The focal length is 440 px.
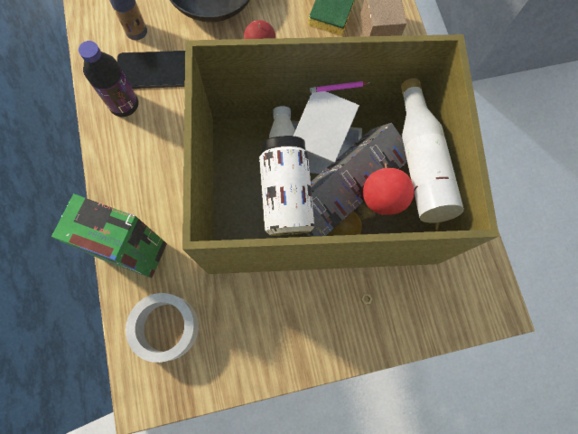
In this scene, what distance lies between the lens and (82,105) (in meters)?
0.835

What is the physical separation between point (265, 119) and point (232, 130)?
0.065 m

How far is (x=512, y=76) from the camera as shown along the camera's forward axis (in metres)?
1.896

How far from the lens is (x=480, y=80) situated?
6.185 feet

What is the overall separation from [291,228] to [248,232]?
212 mm

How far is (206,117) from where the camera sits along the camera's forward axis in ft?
2.429

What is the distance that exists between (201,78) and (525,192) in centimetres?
151.3

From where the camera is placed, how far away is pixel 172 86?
84.7 cm

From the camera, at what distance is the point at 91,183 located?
79.5 centimetres

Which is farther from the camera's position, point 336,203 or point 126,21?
point 126,21

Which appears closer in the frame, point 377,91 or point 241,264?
point 241,264

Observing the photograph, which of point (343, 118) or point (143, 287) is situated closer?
point (343, 118)

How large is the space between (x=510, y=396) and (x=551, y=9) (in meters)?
1.337

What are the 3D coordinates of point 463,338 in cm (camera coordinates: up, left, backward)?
(-20.4, -29.3, -74.3)

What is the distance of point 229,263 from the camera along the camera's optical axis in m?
0.665

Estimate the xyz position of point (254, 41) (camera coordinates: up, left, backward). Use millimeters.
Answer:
(249, 49, -628)

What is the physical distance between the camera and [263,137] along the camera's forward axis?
2.709 feet
